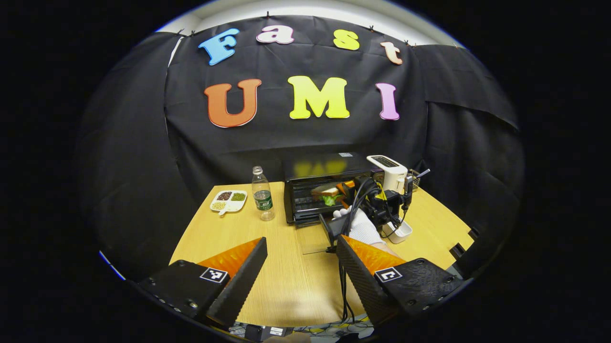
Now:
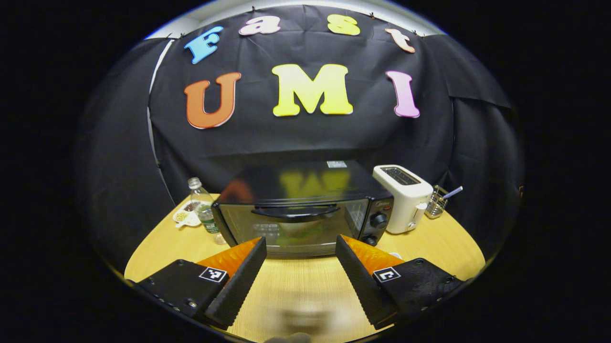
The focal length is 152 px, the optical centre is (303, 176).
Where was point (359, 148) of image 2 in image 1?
[353, 143]
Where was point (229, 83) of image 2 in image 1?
[251, 88]
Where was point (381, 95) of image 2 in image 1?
[371, 103]
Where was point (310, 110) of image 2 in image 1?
[318, 115]
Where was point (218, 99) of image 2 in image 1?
[241, 102]
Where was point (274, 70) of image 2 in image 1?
[289, 80]
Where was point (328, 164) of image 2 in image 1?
[340, 154]
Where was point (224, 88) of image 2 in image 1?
[246, 93]
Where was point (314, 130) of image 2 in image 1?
[320, 130]
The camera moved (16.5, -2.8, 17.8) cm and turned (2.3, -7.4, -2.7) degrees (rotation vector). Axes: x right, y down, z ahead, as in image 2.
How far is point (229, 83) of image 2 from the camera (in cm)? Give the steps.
In image 1: (251, 88)
Lens distortion: too large to triangulate
Depth by eye ~ 49.6 cm
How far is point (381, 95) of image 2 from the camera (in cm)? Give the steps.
In image 1: (371, 103)
Lens distortion: too large to triangulate
Depth by eye ~ 55.6 cm
